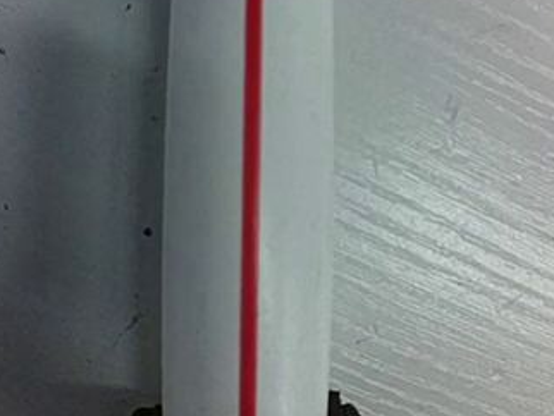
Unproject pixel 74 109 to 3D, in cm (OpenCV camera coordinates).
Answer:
(-3.6, -1.7, 9.8)

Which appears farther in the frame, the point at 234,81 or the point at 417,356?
the point at 417,356

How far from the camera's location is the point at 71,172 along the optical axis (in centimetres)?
9.8

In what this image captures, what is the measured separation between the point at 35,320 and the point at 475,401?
0.082 m

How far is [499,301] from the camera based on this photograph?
102 mm

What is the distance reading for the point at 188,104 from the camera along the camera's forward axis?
0.084 meters

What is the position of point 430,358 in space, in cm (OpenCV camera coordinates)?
(2.8, 2.7, 10.1)

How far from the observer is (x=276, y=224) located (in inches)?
3.18

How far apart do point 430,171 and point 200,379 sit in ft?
0.172

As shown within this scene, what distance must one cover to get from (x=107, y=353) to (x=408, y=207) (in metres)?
0.059

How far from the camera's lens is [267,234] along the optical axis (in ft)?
0.264

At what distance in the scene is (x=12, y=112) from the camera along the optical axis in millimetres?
97

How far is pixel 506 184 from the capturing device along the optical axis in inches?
3.98

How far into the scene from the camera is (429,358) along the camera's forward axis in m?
0.101

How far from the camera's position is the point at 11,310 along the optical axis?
3.87 inches

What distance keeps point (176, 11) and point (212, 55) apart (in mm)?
13

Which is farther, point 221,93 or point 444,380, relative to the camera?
point 444,380

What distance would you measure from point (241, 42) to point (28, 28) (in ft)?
0.146

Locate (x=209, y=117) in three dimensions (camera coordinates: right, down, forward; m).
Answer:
(-0.010, -0.013, 0.082)
